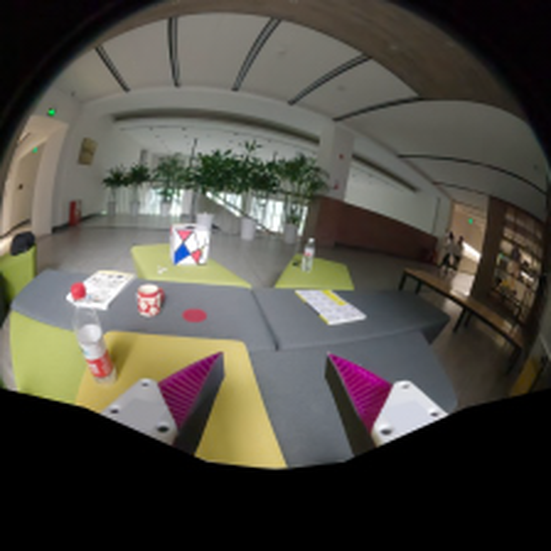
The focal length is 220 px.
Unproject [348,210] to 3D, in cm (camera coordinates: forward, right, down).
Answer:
(499.7, 180.2, -160.9)

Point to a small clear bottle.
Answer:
(308, 257)

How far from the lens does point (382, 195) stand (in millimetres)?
8805

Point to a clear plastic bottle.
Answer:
(94, 350)

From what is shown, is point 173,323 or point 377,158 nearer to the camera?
point 173,323

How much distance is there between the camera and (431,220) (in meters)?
7.310

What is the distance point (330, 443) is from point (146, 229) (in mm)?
4585

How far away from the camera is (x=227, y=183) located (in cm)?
364.7

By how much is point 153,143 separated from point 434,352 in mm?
9124

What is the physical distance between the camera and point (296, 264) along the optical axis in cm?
164.3

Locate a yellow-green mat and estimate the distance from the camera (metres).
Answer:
(239, 414), 0.367 metres

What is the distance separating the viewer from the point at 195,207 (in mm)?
4803

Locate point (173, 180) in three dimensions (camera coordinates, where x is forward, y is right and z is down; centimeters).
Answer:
(525.1, -293.8, -270.0)

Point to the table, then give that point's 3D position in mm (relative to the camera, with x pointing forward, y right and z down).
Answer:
[296, 345], at (703, 70, 240)

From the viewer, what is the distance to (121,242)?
2726 mm

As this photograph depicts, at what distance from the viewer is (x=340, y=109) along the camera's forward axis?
319.7 centimetres

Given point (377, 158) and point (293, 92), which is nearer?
point (293, 92)

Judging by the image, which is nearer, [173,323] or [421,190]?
[173,323]

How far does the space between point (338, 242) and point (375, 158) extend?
132.72 inches

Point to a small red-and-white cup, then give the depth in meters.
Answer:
(151, 301), 0.643 meters

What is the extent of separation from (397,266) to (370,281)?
7.550ft

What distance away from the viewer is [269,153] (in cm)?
692.1
